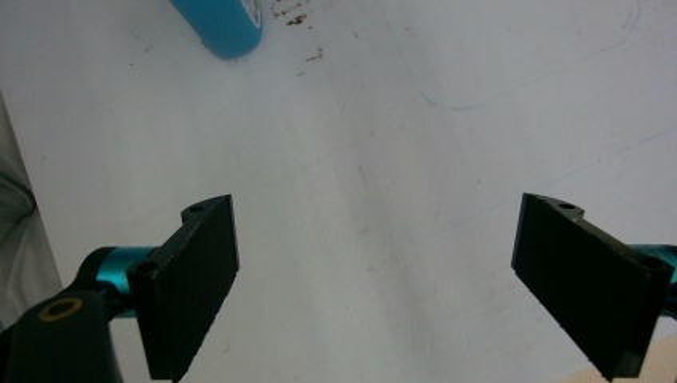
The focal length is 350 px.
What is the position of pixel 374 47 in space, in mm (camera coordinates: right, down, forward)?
(27, -109, 261)

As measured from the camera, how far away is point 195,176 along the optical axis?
25.9 cm

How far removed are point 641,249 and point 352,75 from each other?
0.22 meters

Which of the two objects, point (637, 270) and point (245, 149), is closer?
point (637, 270)

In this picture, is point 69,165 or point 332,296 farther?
point 69,165

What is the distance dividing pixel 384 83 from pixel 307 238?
127mm

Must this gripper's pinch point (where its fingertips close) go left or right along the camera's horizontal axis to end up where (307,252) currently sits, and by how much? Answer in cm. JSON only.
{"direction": "left", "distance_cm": 3.1}

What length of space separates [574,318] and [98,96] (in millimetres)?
325

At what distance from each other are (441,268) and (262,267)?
12.7cm

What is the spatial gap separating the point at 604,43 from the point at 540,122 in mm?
75

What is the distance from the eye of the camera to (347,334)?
243 millimetres

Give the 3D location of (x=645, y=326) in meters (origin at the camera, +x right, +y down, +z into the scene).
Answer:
(0.056, 0.025, 0.062)

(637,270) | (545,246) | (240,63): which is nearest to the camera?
(637,270)

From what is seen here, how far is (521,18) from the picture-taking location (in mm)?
257

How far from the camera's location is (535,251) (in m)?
0.09

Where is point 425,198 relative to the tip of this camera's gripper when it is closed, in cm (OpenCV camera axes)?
(5.4, -0.1, 13.6)

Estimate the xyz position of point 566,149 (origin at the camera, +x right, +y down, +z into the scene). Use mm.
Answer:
(163, -30, 246)

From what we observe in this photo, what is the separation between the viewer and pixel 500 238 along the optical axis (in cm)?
24.3

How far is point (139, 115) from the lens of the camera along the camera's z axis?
0.27 meters

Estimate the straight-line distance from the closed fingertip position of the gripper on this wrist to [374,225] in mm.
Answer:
139

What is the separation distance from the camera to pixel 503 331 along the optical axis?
237mm

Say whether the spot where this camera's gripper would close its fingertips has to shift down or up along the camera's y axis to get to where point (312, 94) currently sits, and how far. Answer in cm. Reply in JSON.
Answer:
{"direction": "up", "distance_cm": 7.9}

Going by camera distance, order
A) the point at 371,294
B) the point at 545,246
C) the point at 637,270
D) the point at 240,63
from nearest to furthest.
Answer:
the point at 637,270 < the point at 545,246 < the point at 371,294 < the point at 240,63

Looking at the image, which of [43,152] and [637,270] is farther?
[43,152]

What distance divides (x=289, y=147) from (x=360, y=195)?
6.3 centimetres

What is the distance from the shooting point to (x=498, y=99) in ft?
0.83

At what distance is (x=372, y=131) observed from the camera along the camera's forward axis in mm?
255
